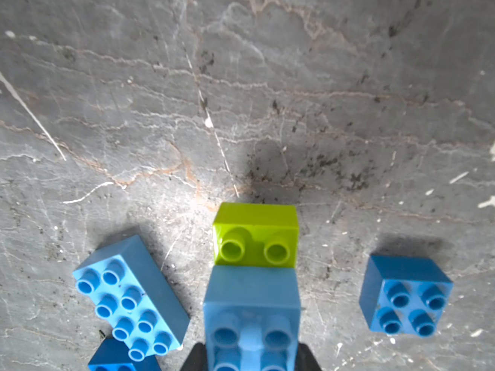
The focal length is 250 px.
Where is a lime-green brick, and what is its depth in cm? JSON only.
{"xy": [254, 230], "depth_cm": 9.2}
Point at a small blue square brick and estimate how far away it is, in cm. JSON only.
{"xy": [407, 287], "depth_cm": 12.0}
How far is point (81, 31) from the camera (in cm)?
10.4
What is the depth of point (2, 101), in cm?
11.8
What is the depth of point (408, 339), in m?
0.16
